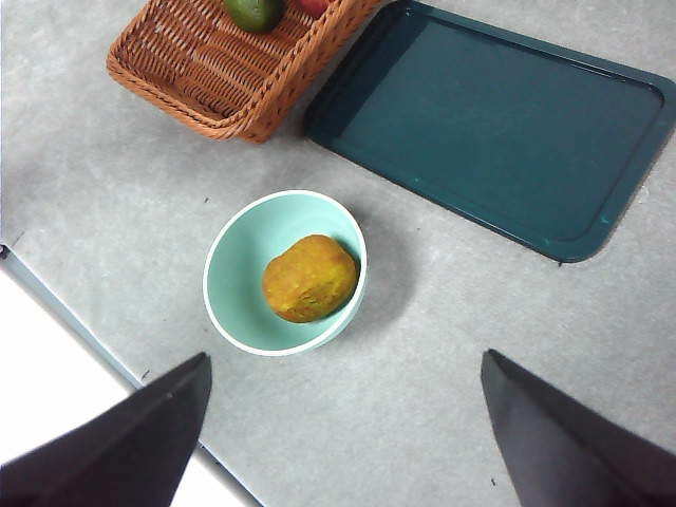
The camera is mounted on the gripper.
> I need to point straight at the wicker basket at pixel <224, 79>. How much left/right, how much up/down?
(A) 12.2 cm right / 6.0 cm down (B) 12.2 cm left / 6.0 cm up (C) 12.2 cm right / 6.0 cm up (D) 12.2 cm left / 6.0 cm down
(B)
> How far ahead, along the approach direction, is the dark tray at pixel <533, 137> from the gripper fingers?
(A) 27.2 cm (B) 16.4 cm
(A)
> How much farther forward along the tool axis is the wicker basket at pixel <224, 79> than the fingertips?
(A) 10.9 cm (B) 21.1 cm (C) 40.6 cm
(C)
